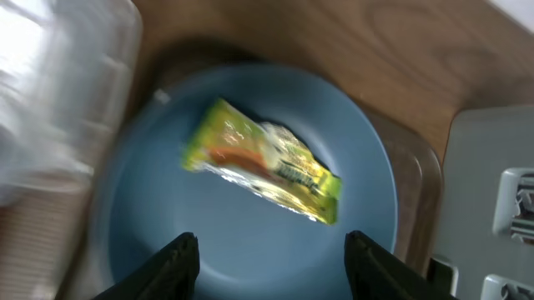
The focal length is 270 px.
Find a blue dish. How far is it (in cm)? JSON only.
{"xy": [271, 252], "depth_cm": 22.6}
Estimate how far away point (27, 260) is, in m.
0.172
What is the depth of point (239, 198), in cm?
21.8
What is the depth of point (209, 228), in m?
0.209
